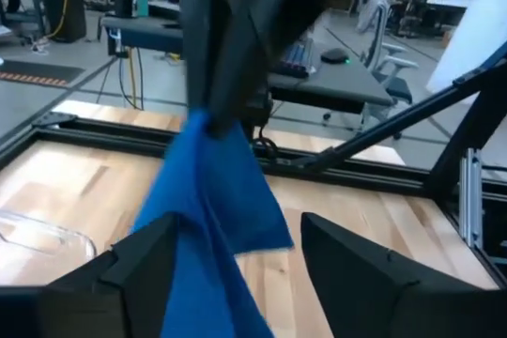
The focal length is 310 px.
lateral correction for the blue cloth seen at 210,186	11mm left
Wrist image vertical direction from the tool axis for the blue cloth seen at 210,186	Up
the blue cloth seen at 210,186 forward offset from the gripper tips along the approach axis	8mm
